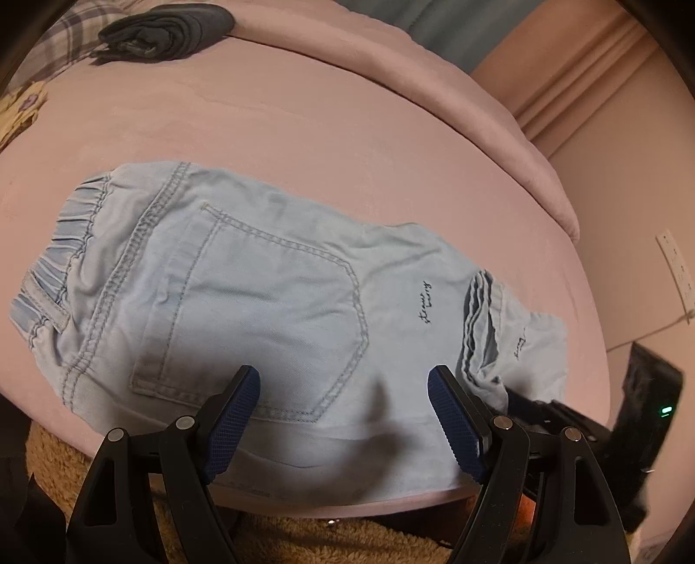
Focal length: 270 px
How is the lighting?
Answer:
It is a fairly dim, warm indoor light with soft shadows on the fabric.
depth of the surface at [326, 120]
(in centimetres) Leave out the unit.
Answer:
24.1
Determine the distance from the pink bed sheet located at [347, 129] to the surface at [458, 328]. (in centimetres) Leave out the unit.
Answer:
22.3
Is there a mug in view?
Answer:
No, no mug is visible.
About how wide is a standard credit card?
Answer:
A standard credit card is about 8.6 centimetres wide.
Tell me the distance between the camera and the pink bed sheet located at [347, 129]. (in centimetres) Leave out the unit.
Answer:
24.7
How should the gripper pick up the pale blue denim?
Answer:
Pinch a thick edge such as the waistband and lift slowly so the fabric doesn't bunch up.
